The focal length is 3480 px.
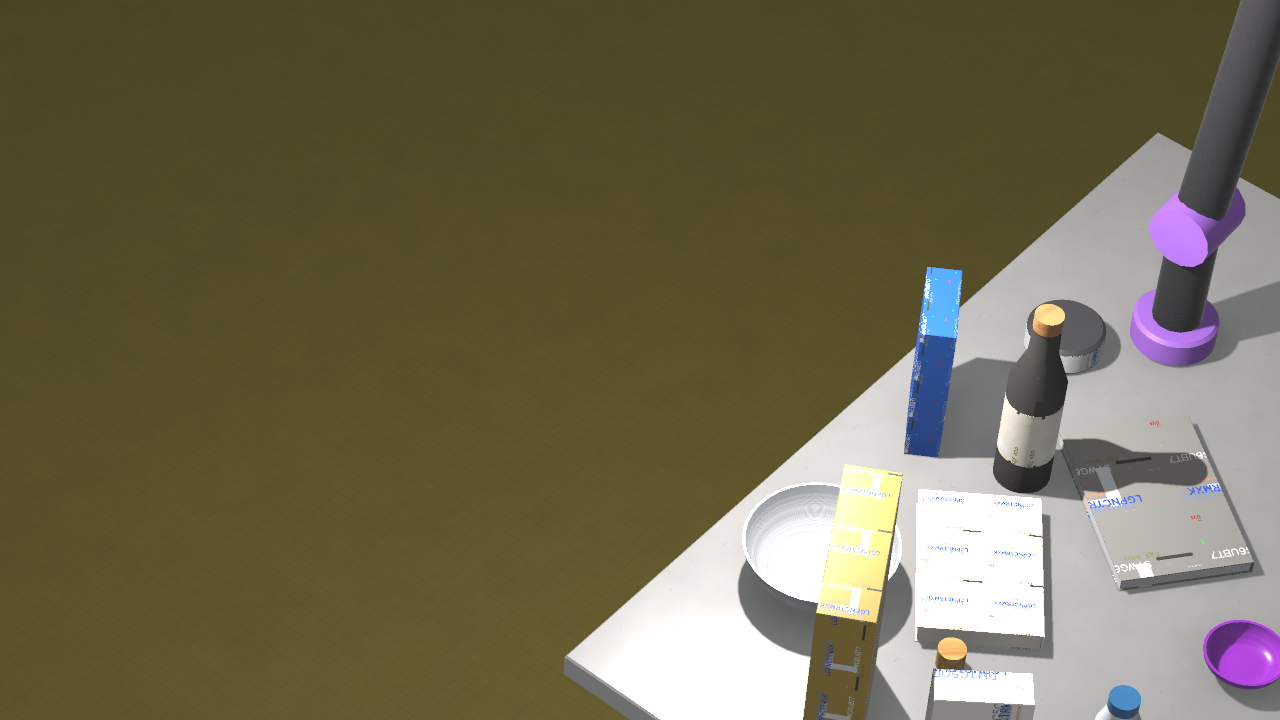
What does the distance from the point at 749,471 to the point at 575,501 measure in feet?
0.790

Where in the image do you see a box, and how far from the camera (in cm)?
(852, 595), 311.0 cm

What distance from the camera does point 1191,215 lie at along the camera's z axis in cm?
357.8

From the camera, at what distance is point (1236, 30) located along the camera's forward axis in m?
3.414

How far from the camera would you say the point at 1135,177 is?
12.890ft

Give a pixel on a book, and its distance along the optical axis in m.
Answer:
(979, 570), 3.477 m

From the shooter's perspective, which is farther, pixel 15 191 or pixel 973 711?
pixel 15 191

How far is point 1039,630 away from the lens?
3425 mm

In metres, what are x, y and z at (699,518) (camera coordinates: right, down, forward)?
(0.079, 0.210, 4.597)

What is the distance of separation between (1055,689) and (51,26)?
7.837ft

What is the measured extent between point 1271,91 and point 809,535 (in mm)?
1990

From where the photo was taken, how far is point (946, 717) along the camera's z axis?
3.193 metres

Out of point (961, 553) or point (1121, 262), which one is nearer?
point (961, 553)

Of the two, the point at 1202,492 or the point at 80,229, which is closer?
the point at 1202,492

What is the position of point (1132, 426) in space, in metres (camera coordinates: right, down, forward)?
(0.515, 0.070, 3.635)

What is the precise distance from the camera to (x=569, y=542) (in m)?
4.558

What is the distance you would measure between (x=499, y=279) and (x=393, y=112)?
38.3 centimetres

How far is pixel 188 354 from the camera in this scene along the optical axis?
4768 mm

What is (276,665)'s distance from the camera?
4.393 meters
